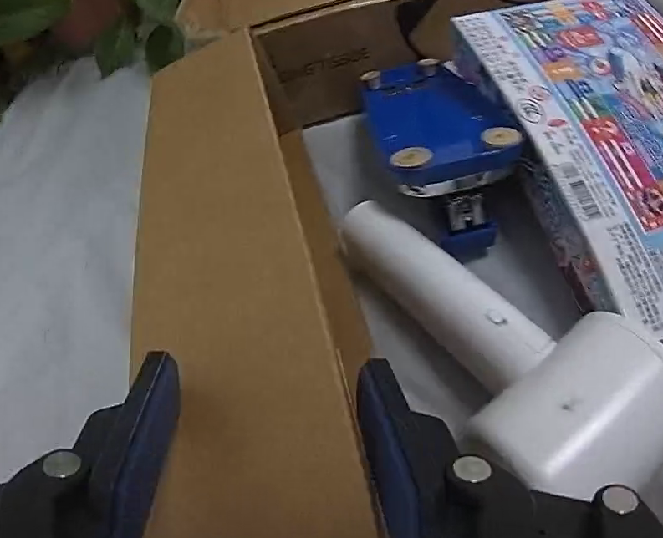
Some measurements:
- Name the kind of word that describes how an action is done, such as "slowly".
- A word like "slowly" is an adverb.
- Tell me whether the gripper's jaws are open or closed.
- Open.
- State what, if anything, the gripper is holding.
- Nothing is clearly held.
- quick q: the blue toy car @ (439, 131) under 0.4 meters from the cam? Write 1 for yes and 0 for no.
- 1
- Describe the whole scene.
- An open brown cardboard box sits on a white cloth, with green leaves at the top left. Inside it are a white object shaped like a hair dryer, a blue toy with round tan discs like wheels, and a colourful printed box. Two dark gripper fingers reach in from the bottom edge.
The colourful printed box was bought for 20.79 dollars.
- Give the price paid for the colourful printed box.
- 20.79 dollars.
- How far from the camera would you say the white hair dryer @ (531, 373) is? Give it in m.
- 0.140 meters
